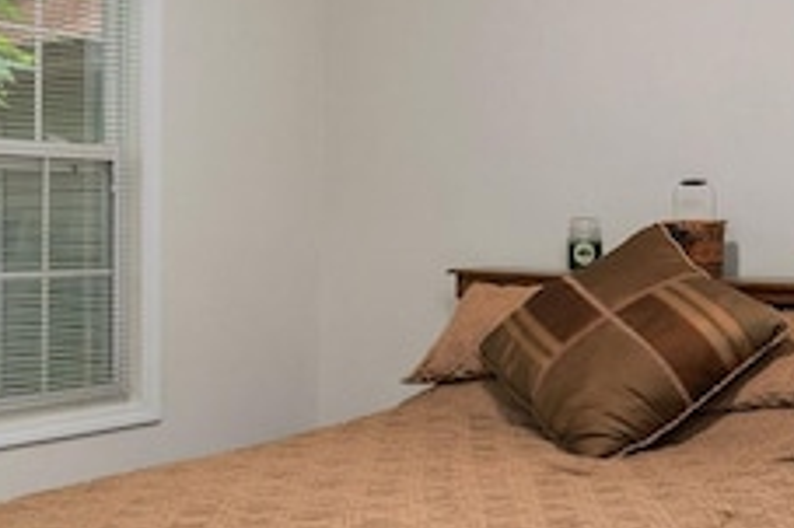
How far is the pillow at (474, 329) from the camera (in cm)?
324.6
